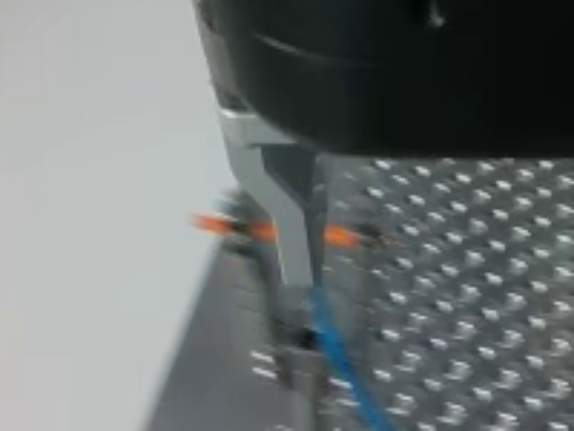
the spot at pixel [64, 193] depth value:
445 mm
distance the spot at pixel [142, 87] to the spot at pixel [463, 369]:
254 mm
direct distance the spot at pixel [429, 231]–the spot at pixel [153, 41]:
222 mm
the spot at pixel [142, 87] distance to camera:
502 mm
